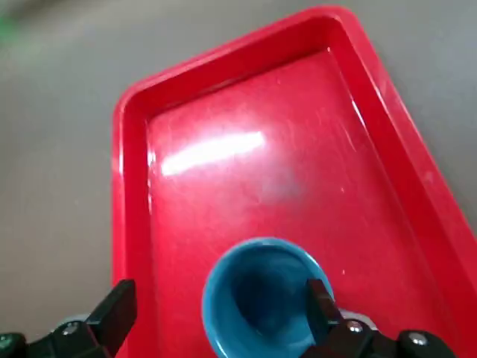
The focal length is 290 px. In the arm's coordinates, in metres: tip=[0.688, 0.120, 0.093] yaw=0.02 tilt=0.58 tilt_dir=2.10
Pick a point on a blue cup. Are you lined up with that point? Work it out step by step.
Blue cup: at (261, 302)
Spot straight below the gripper: (257, 285)
Gap right in the image ≈ 0.001 m
Gap up in the image ≈ -0.012 m
Image right, in the arm's axes = (cos(yaw), sin(yaw)) = (cos(0.02), sin(0.02)) = (1.000, 0.020)
Image up, in the arm's axes = (-sin(yaw), cos(yaw)) = (-0.020, 1.000)
Move = gap right · image right + gap up · image up = 0.001 · (1.000, 0.020) + (-0.012) · (-0.020, 1.000) = (0.001, -0.012) m
New position = tip + move = (0.688, 0.120) + (0.001, -0.012) = (0.689, 0.108) m
Length of the move = √(0.001² + (-0.012)²) = 0.012 m
Lined up (within 0.02 m)? 0.012 < 0.02, so yes
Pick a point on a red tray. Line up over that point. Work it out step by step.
Red tray: at (223, 179)
Spot straight below the gripper: (257, 285)
Gap right in the image ≈ -0.034 m
Gap up in the image ≈ 0.097 m
Image right, in the arm's axes = (cos(yaw), sin(yaw)) = (cos(0.02), sin(0.02)) = (1.000, 0.020)
Image up, in the arm's axes = (-sin(yaw), cos(yaw)) = (-0.020, 1.000)
Move = gap right · image right + gap up · image up = -0.034 · (1.000, 0.020) + 0.097 · (-0.020, 1.000) = (-0.036, 0.096) m
New position = tip + move = (0.688, 0.120) + (-0.036, 0.096) = (0.652, 0.216) m
Length of the move = √((-0.036)² + 0.096²) = 0.103 m
Lined up already (within 0.02 m)? 0.103 ≥ 0.02, so no
